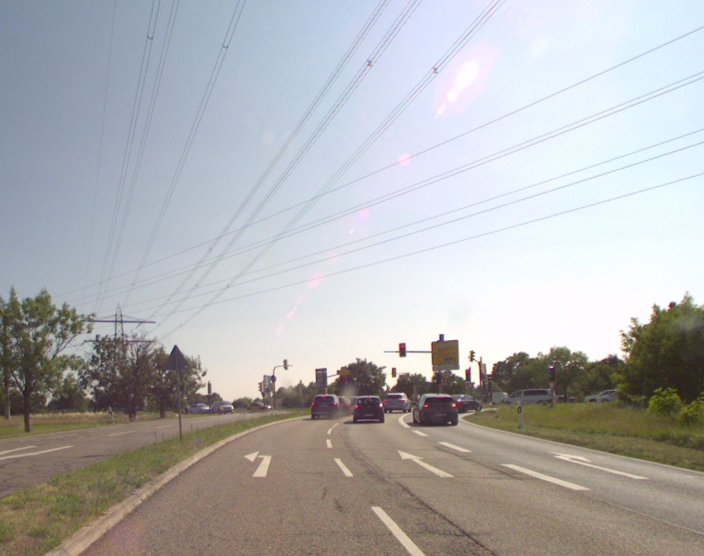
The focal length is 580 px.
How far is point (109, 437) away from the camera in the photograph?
20.0 metres

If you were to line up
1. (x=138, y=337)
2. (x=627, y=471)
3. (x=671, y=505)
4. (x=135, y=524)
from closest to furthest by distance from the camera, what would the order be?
(x=135, y=524) < (x=671, y=505) < (x=627, y=471) < (x=138, y=337)

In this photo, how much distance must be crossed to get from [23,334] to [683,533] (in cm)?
2547

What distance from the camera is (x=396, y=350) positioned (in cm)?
5858

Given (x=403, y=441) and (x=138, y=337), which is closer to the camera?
(x=403, y=441)

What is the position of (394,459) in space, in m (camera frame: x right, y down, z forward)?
(0.90, 4.08, 13.17)

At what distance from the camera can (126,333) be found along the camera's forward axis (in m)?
37.9

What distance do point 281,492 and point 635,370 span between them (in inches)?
1567

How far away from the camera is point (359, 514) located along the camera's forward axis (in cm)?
693

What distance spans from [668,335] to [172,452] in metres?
36.4

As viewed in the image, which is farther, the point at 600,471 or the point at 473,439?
the point at 473,439

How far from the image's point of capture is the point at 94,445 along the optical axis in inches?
639

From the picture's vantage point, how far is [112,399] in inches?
1465

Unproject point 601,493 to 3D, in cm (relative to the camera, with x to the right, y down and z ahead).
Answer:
(358, 317, 903)

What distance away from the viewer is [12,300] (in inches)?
999

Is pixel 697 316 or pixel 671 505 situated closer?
pixel 671 505

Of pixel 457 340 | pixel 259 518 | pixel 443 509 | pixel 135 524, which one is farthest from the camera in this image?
pixel 457 340

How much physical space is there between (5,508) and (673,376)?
145 feet

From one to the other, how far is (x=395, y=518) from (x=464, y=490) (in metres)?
2.42

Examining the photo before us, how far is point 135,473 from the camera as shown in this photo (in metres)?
8.49

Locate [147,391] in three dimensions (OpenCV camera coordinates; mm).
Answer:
(-15356, 8093, 40539)

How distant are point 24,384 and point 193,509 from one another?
2406 cm

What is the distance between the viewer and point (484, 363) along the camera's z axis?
7330 cm
